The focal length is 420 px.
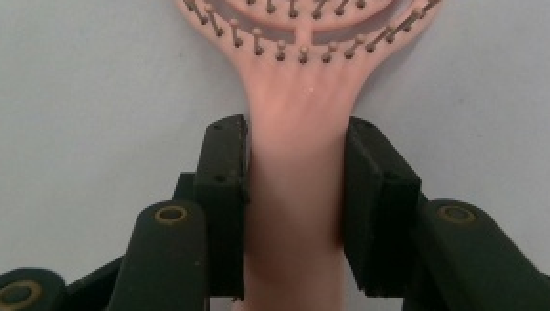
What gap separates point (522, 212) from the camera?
0.114 meters

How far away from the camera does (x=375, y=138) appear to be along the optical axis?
0.085 metres

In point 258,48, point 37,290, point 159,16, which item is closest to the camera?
point 37,290

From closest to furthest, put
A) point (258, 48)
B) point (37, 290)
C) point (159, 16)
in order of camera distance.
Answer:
point (37, 290), point (258, 48), point (159, 16)

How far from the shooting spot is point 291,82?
0.084 metres

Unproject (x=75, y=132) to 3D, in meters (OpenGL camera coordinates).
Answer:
(-0.056, 0.006, -0.113)

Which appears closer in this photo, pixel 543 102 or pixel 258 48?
pixel 258 48

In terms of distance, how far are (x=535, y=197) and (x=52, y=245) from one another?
0.133m

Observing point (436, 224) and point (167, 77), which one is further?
point (167, 77)

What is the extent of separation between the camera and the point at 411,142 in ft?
0.369

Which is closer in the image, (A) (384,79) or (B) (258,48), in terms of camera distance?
(B) (258,48)

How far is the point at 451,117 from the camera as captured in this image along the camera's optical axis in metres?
0.112

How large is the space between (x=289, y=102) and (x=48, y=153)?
74 millimetres

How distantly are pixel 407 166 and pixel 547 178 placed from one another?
60 mm

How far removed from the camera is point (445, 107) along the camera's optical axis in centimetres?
11.2

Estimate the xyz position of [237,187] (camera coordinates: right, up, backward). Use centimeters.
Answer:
(-0.6, -0.6, -7.1)

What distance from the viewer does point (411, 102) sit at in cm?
11.2

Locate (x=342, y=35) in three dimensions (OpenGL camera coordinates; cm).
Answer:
(1.4, 2.5, -8.6)

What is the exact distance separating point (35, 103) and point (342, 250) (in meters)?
0.092

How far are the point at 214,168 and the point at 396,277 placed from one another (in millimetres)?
39

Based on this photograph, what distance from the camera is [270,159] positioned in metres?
0.085

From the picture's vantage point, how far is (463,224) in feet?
0.226

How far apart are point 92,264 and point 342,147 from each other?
7.9 cm
